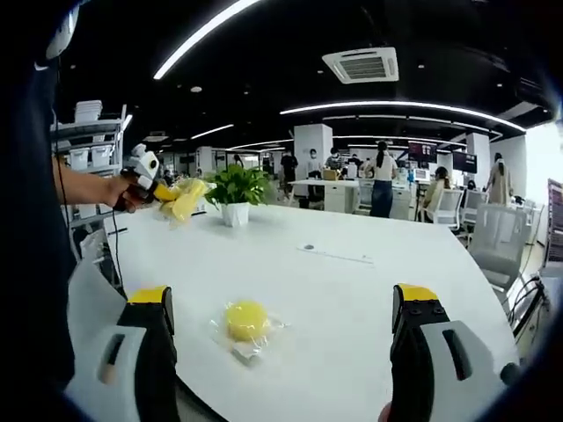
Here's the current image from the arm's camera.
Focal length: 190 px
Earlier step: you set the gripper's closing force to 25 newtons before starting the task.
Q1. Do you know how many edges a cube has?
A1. 12 edges

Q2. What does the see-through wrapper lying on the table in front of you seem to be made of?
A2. Clear plastic

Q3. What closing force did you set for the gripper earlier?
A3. 25 newtons

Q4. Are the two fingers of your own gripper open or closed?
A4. Open

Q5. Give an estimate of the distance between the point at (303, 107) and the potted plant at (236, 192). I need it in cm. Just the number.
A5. 369.4

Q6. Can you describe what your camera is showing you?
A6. I see a white table in an open office with a round yellow item in a clear wrapper between my gripper's fingers, a potted plant further back, and someone's arm at the left with another gripper holding something yellow.

